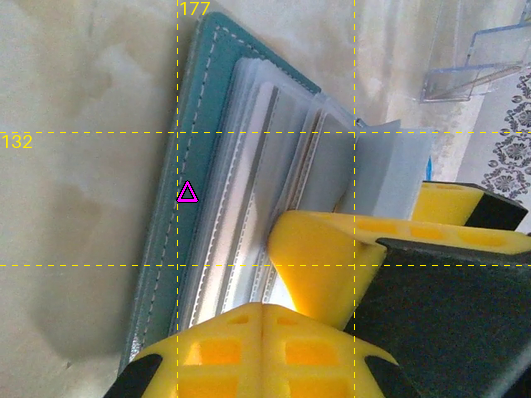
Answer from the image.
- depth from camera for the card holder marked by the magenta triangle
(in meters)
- 0.079 m.
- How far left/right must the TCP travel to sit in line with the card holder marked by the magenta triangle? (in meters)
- Left by 0.019 m.
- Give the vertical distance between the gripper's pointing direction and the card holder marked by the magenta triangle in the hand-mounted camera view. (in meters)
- Up by 0.039 m.
